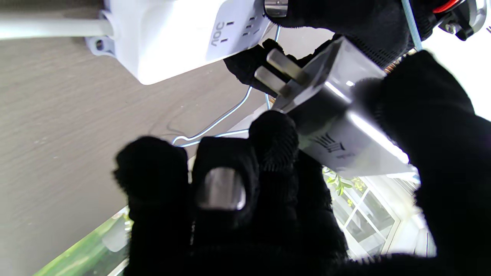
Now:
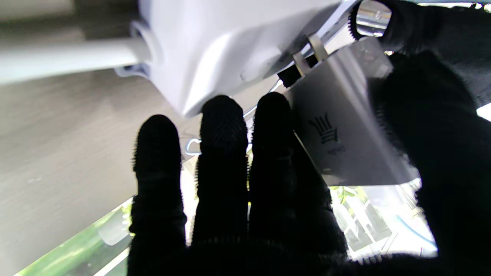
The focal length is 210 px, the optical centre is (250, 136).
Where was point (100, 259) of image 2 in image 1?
[105, 266]
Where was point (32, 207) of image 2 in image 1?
[38, 181]
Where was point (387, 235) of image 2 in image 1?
[390, 224]
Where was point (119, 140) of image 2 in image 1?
[107, 118]
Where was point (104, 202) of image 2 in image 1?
[104, 200]
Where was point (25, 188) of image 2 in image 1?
[33, 154]
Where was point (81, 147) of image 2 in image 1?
[76, 117]
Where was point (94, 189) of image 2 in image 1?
[92, 177]
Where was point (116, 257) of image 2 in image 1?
[121, 263]
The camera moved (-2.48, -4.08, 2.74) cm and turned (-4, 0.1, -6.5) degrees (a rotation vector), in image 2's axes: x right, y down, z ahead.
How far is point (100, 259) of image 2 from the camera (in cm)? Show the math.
In image 1: (105, 266)
Lens distortion: small
Corrected for the turn = (105, 266) rotated by (4, -0.1, 6.5) degrees = (97, 230)
Shift in y = 230 - 259 = -29 px
Pixels from centre = 230 - 136 = 94 px
Depth = (focal length × move down - pixels from centre × move ahead) / shift = (210 × (-4.08) - 94 × 2.74) / (-29) = (-856.8 - 257.56) / (-29) = -1114.36 / (-29) = 38.4 cm
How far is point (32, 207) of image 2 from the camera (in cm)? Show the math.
In image 1: (38, 181)
Lens distortion: too large to triangulate
Depth by eye ≈ 13.3 cm
